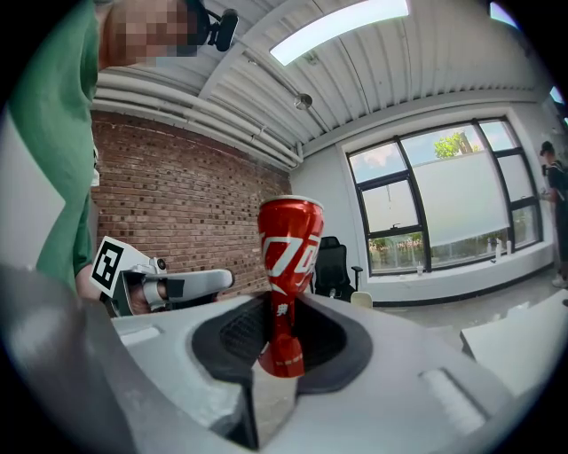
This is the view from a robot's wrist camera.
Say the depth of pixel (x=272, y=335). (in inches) approx. 3.6 in
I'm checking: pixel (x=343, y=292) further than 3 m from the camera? no
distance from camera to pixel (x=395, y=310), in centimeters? approx. 129.8 cm
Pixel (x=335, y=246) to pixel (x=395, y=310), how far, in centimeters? approx. 123.0 cm
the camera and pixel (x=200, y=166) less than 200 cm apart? yes
